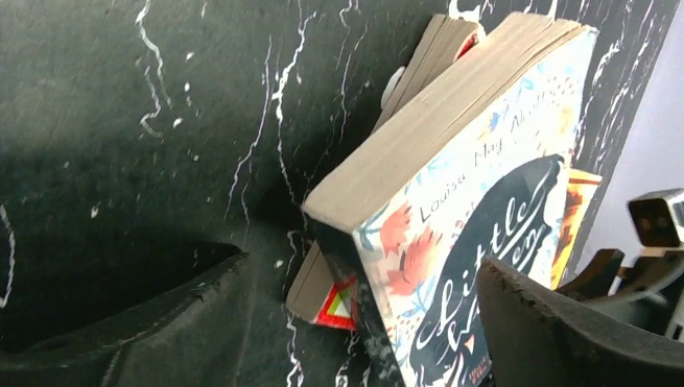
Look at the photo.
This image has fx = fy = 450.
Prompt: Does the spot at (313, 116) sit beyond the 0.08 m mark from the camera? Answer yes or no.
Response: Yes.

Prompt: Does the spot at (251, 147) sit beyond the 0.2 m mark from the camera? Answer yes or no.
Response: No.

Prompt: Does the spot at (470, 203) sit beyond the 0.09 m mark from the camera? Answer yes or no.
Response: Yes.

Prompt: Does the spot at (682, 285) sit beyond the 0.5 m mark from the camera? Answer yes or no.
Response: No.

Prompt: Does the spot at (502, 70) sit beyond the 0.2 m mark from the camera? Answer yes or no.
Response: No.

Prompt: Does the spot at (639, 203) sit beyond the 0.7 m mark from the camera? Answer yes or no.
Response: No.

